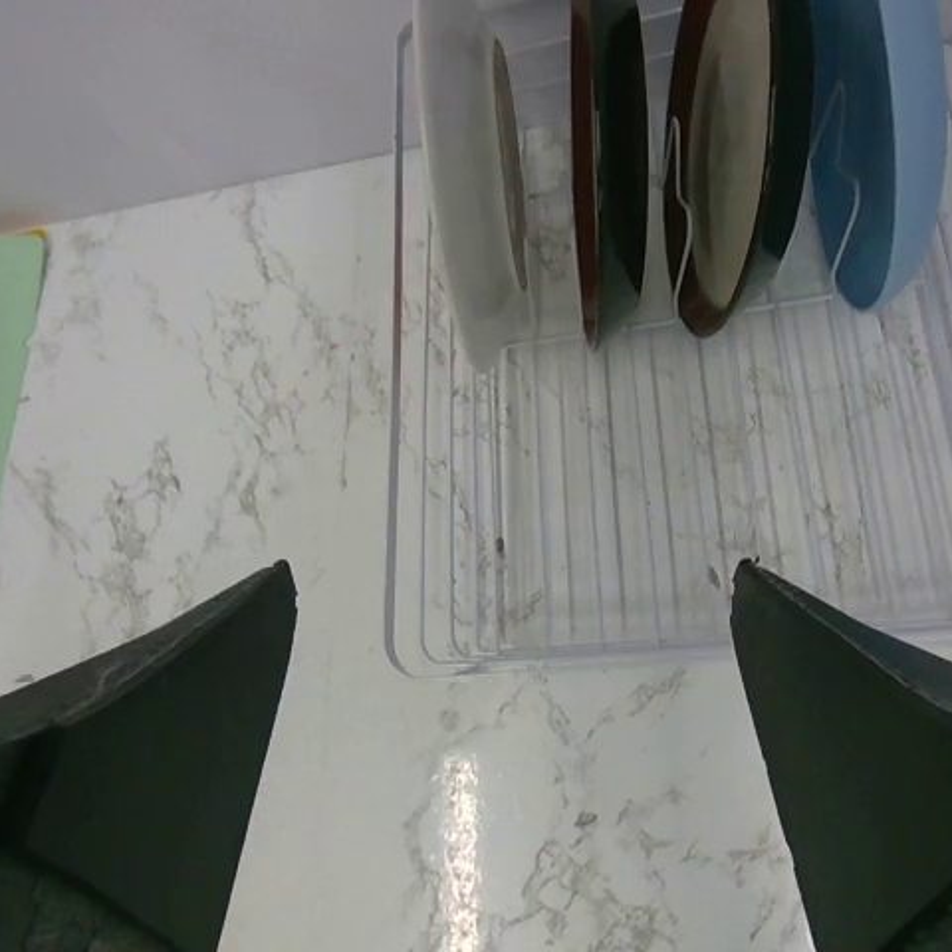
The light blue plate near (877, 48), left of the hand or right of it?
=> right
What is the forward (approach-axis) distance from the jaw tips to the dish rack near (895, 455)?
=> 0.210 metres
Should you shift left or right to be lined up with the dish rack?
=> right
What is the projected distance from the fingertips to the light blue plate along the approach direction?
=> 0.244 metres
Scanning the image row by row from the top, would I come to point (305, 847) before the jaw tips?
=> no
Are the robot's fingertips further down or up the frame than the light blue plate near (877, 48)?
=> down
